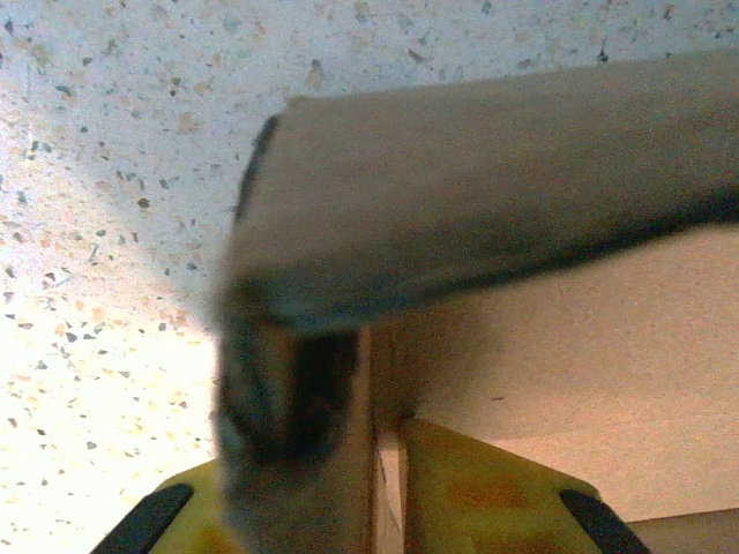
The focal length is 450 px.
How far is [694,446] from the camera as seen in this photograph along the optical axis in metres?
0.12

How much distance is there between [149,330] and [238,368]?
0.02 m

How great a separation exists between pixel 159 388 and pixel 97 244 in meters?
0.04

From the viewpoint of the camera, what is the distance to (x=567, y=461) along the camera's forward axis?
0.12 meters

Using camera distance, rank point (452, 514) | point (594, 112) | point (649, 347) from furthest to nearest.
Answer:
1. point (649, 347)
2. point (594, 112)
3. point (452, 514)

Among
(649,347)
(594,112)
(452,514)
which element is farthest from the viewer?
(649,347)

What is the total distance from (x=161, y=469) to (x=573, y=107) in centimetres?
13.7

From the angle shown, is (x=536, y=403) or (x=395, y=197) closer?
(x=395, y=197)

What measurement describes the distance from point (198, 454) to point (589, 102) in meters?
0.13

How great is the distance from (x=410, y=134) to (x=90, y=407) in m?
0.11

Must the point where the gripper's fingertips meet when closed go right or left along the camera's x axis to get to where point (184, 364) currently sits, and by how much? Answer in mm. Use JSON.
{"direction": "left", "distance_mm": 48}

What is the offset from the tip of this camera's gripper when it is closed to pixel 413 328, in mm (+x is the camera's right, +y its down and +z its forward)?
(9, -22, 12)

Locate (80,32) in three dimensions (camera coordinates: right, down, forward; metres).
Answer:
(-0.058, -0.049, 0.089)

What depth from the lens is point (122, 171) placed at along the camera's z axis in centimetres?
9.8

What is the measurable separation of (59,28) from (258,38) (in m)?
0.04

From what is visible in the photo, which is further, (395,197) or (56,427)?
(56,427)

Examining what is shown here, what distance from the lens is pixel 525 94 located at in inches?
3.63

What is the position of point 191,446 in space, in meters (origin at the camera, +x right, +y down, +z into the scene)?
(-0.049, 0.046, 0.122)

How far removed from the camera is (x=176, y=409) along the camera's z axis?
0.12 metres

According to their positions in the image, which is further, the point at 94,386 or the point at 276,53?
the point at 94,386

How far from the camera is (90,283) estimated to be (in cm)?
10.6

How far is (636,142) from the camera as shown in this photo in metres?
0.09

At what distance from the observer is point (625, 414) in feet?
0.39

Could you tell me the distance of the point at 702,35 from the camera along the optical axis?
94mm

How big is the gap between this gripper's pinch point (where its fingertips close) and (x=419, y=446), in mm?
19

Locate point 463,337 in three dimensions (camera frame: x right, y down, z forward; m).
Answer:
(0.022, 0.015, 0.107)

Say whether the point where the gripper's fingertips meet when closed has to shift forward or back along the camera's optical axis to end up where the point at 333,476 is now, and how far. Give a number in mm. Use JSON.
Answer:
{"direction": "back", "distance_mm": 26}
